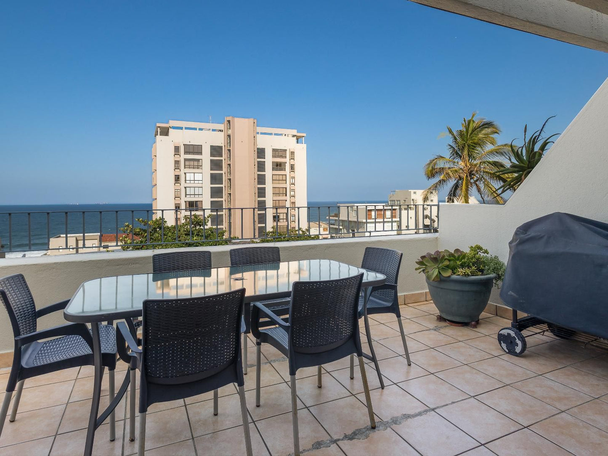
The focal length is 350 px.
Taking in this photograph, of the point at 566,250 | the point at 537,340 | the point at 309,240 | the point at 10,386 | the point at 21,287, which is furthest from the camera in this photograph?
the point at 309,240

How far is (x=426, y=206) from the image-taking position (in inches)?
218

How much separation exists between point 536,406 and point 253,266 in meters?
2.12

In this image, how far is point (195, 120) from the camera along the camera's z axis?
45656 mm

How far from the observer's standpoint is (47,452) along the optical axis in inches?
68.8

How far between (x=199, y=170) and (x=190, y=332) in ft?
128

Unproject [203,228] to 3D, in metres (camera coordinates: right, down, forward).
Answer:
(-0.91, 0.00, 3.19)

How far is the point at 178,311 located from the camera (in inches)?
56.2

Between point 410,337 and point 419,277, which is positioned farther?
point 419,277

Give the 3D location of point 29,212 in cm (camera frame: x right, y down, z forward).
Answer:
(-245, -14, 312)

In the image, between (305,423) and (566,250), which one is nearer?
(305,423)

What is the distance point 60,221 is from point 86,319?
5208 centimetres

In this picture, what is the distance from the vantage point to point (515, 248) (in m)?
2.78

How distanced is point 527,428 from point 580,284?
1.04 meters

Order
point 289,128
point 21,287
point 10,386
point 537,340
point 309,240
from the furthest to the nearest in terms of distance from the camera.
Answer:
point 289,128, point 309,240, point 537,340, point 21,287, point 10,386

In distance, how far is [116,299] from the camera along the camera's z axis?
1.91m

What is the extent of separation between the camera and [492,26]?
3031 mm

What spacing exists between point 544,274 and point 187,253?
2743 millimetres

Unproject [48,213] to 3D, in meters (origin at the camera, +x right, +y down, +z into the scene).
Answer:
(-2.28, -0.13, 3.12)

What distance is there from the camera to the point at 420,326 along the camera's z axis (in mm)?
3598

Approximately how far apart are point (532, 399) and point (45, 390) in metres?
3.21

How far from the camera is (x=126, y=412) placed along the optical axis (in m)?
2.11

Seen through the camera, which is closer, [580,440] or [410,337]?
[580,440]
